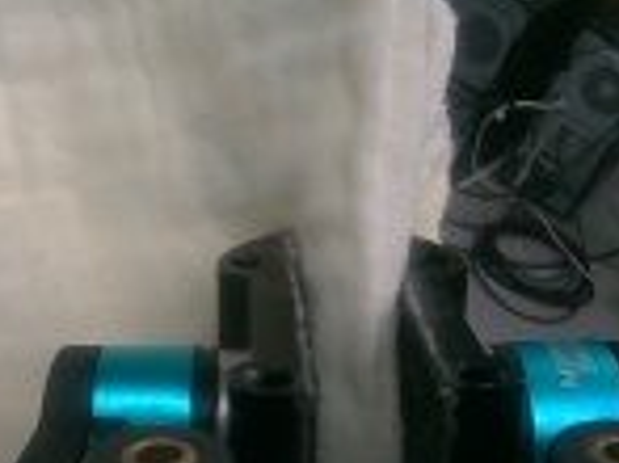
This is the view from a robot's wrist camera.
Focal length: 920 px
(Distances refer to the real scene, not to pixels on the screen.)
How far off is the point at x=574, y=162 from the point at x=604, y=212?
0.20 metres

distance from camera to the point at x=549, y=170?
1.68 metres

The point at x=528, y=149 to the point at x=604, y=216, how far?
0.24 metres

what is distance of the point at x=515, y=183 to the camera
1.68 metres

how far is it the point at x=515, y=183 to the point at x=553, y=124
0.12 metres

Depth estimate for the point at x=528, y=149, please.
1.67 metres

